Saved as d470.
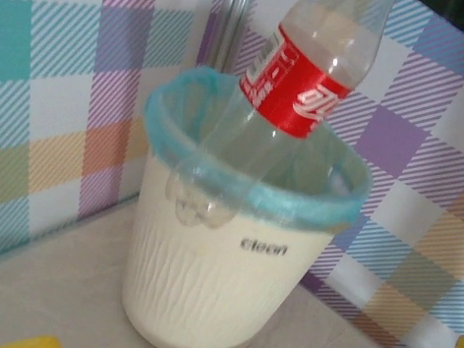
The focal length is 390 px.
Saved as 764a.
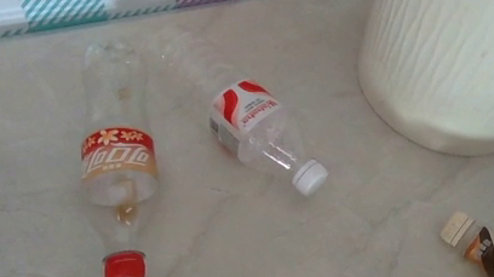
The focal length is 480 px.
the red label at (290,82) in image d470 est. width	2.3 inches
